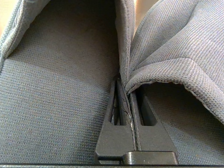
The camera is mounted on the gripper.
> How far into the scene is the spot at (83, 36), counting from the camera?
Approx. 0.155m.
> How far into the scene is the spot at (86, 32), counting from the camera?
Approx. 0.157m.
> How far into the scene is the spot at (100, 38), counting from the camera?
Approx. 0.160m.
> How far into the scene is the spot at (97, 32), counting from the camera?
Approx. 0.160m.
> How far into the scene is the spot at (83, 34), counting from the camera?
Approx. 0.156m.
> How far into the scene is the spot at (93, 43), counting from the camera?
Approx. 0.157m.
